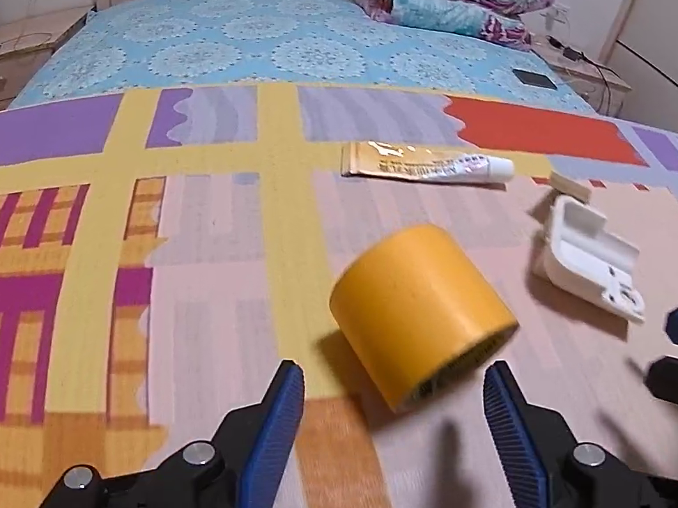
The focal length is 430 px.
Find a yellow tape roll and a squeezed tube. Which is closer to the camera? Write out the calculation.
Yellow tape roll: pixel (421, 309), depth ≈ 10.0 cm
Squeezed tube: pixel (432, 164), depth ≈ 20.1 cm
Compare the depths: 10.0 < 20.1
Closer: yellow tape roll
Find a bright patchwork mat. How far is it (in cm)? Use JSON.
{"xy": [216, 319], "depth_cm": 12.9}
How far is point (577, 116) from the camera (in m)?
0.294
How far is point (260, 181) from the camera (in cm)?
17.3
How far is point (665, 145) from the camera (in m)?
0.318
